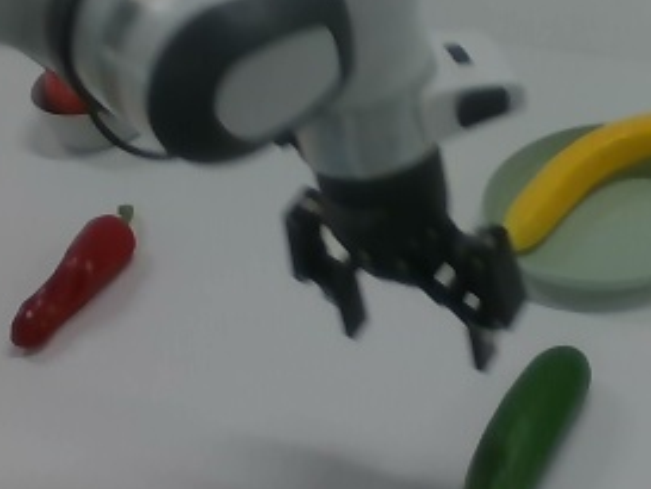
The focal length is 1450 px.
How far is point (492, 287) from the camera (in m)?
0.82
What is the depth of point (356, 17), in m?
0.72
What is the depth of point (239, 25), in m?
0.67
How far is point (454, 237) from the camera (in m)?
0.83
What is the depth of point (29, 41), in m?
0.74
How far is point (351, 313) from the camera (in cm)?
91.6
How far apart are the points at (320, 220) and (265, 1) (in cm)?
23.1
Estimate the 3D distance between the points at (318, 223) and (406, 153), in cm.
12.2
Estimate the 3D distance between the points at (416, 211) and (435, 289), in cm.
6.1
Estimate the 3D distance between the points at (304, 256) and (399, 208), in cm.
11.4
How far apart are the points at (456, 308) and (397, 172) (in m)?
0.11
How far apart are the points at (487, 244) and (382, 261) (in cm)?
7.3
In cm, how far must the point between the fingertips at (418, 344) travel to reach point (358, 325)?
4.3
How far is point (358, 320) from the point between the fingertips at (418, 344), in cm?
4.4
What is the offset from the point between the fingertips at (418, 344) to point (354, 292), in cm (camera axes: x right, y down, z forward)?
-4.0, -3.2, 0.8
